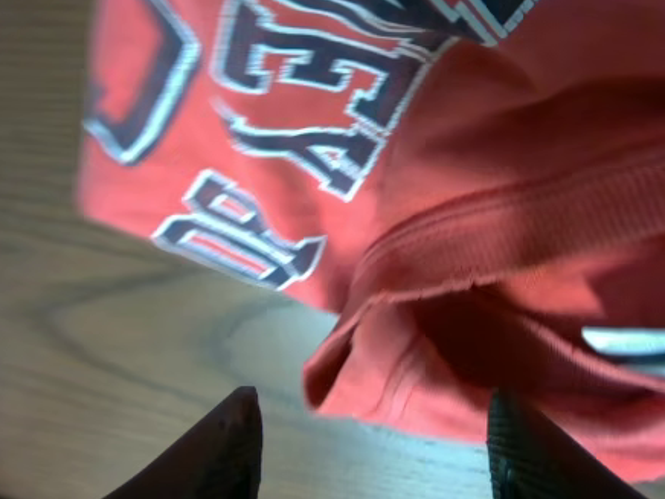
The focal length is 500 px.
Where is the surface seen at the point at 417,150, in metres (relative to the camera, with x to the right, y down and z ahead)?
(0.018, -0.020, 0.101)

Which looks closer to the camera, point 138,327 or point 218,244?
point 218,244

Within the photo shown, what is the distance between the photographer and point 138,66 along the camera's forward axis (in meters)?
0.124

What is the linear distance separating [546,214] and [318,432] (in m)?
0.177

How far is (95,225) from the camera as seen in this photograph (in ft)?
0.729

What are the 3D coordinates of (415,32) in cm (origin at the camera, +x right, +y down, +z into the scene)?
(1.6, -4.1, 9.2)

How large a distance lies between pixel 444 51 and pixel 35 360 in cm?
27.1

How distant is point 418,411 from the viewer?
0.119m

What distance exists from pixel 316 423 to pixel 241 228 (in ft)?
0.417

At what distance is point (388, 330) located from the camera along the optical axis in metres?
0.114

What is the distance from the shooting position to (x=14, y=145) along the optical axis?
8.55 inches

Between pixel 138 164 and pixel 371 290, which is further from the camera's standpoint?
pixel 138 164

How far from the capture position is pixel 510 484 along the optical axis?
79 mm

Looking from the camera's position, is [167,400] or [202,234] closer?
[202,234]

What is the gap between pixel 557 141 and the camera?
0.298 ft

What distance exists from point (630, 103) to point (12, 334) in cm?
29.6

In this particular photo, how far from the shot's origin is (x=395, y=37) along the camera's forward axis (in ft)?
0.308

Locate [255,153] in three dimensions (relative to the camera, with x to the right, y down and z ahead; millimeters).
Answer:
(-18, -23, 121)

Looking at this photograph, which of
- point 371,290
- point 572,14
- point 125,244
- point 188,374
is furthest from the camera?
point 188,374

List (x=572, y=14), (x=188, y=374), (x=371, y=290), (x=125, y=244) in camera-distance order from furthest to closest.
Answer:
(x=188, y=374), (x=125, y=244), (x=371, y=290), (x=572, y=14)

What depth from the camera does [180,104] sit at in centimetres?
12.3

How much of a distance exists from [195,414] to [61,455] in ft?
0.362
